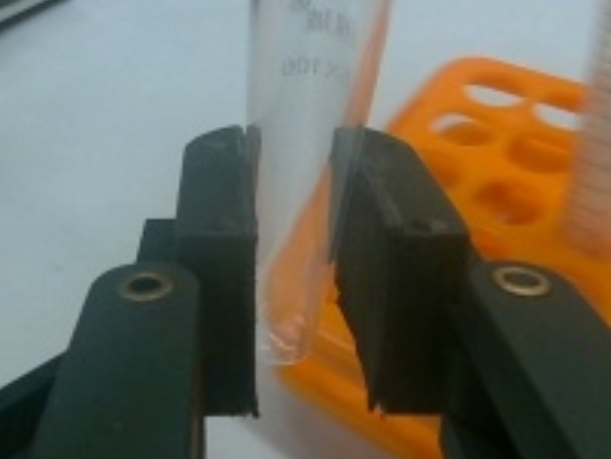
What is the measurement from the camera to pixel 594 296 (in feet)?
0.52

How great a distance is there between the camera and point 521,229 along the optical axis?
0.568 feet

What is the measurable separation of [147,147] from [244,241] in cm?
22.0

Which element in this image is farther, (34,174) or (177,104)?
(177,104)

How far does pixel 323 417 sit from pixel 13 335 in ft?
0.34

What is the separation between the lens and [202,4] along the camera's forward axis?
1.168ft

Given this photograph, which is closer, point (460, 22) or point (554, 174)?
point (554, 174)

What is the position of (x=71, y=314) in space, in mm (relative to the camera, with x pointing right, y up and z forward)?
(-79, -29, 217)

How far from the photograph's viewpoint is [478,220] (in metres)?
0.17

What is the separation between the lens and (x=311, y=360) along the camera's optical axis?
171 millimetres

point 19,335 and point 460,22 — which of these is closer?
point 19,335

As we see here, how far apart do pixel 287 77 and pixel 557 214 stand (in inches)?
5.11

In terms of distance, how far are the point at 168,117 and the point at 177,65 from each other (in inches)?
1.64

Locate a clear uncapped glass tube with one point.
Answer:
(317,86)

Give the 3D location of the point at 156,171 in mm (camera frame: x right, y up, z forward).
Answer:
(-61, 24, 265)

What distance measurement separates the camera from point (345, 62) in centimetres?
6.2

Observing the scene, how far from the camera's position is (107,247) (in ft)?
0.78

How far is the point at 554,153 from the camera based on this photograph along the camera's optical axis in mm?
193
